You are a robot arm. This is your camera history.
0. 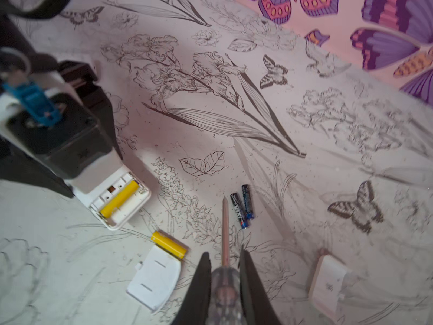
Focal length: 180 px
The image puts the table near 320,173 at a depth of 27 cm.
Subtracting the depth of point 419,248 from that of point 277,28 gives 19 cm.
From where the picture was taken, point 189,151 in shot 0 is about 27 cm away.
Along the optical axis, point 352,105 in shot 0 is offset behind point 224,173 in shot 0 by 8 cm.
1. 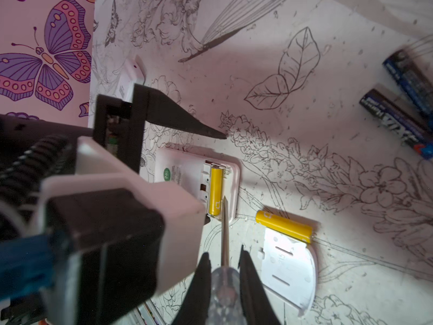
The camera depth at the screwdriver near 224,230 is 12 cm.
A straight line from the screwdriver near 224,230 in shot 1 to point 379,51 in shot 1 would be 14 cm long.
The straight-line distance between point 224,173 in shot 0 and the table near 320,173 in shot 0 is 15 cm.
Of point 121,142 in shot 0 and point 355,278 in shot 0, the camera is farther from point 121,142 in shot 0.
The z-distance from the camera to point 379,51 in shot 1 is 10 cm.
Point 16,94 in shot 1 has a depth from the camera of 46 cm.
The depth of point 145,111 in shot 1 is 12 cm.
